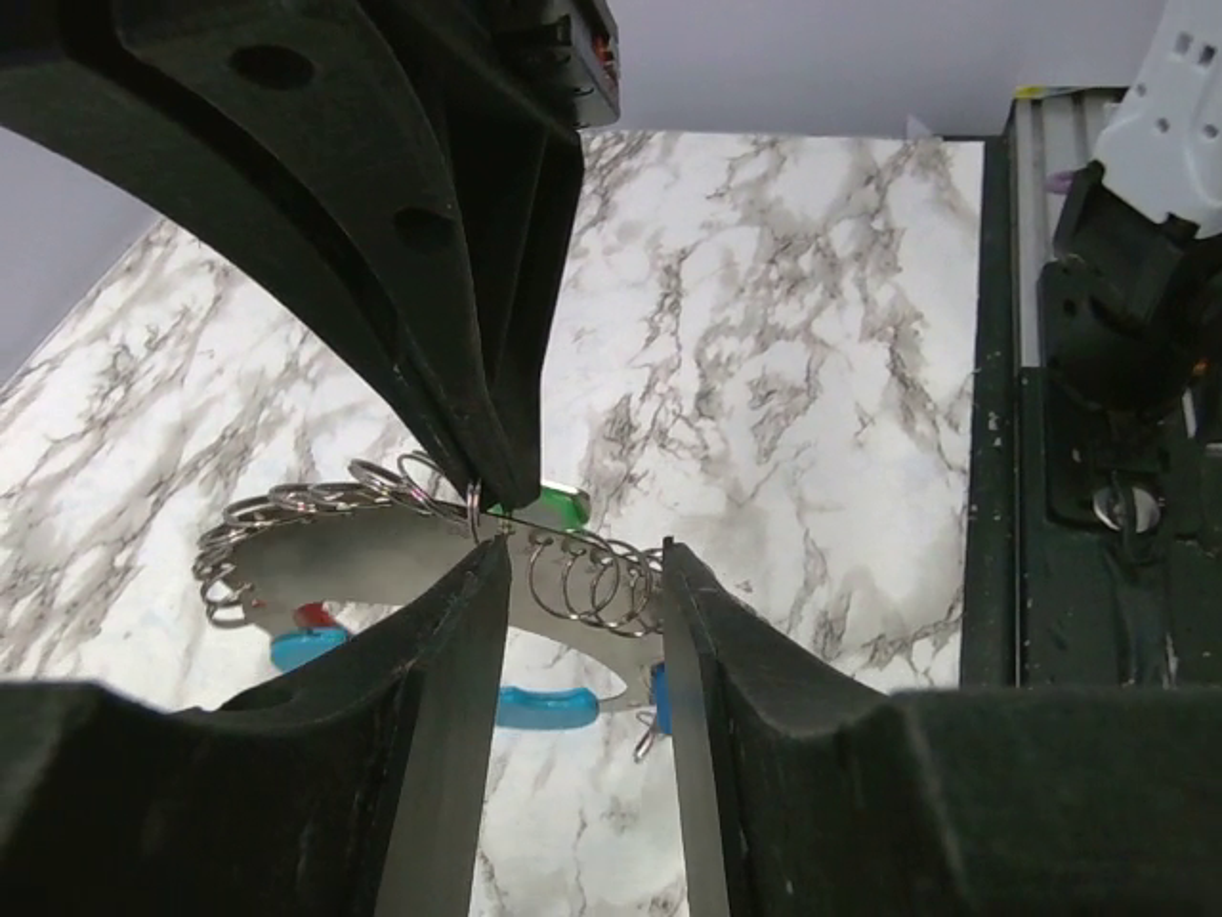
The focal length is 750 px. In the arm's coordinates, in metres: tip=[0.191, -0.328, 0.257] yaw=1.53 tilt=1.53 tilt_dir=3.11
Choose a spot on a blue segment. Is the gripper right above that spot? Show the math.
Blue segment: at (569, 717)
Spot straight below the gripper: (584, 561)
Offset right in the picture ≈ -0.034 m
Offset up in the picture ≈ 0.018 m (as if seen from straight overhead; perspective puts the point's pixel below the landing spot)
Picture right, in the arm's axes = (cos(yaw), sin(yaw)) = (cos(1.53), sin(1.53)) = (0.041, 0.999)
Picture up, in the arm's axes = (-sin(yaw), cos(yaw)) = (-0.999, 0.041)
Move = offset right × picture right + offset up × picture up = -0.034 × (0.041, 0.999) + 0.018 × (-0.999, 0.041) = (-0.019, -0.033) m
Target = tip + move = (0.191, -0.328) + (-0.019, -0.033) = (0.172, -0.361) m
Length of the move = √((-0.019)² + (-0.033)²) = 0.038 m
Lined up (within 0.02 m)? 0.038 ≥ 0.02, so no
